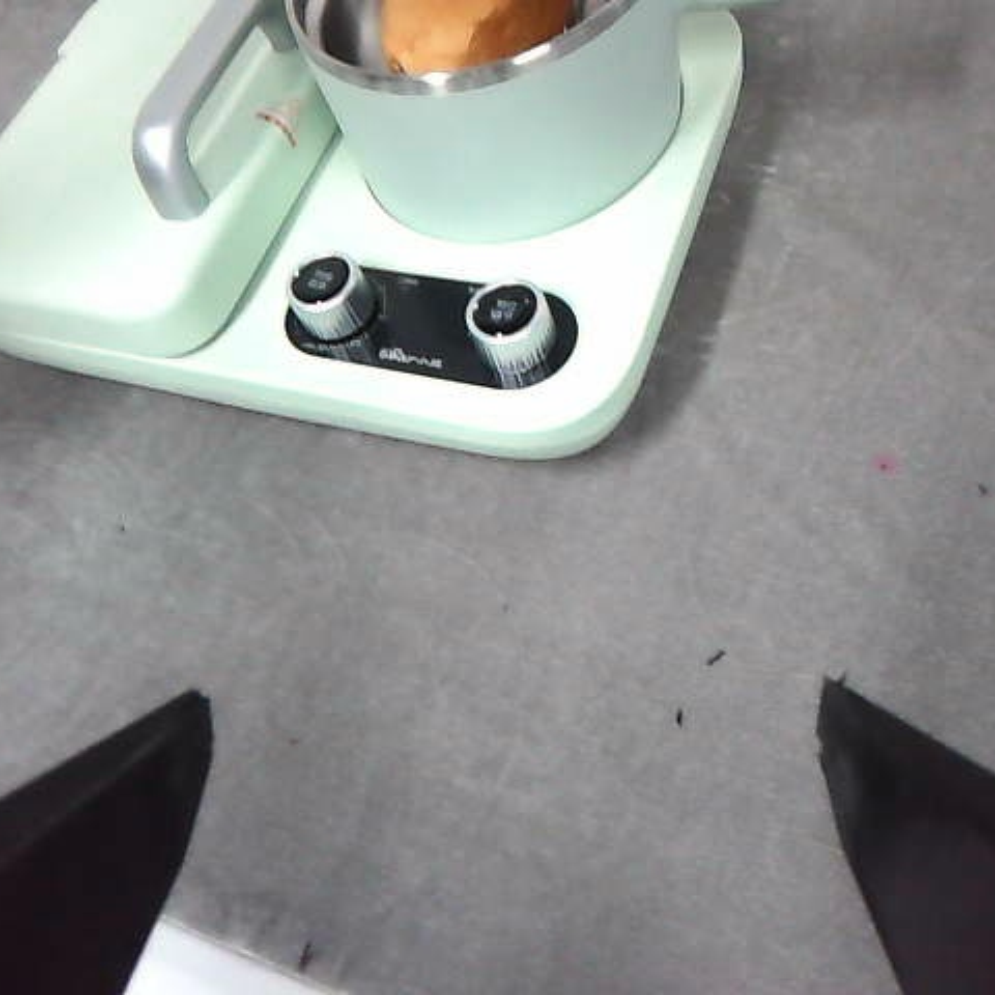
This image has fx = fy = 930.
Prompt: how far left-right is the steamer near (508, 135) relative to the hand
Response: left 0.2 cm

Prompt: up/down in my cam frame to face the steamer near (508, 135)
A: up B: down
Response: A

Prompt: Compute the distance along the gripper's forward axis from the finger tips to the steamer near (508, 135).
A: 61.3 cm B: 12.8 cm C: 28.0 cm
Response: C

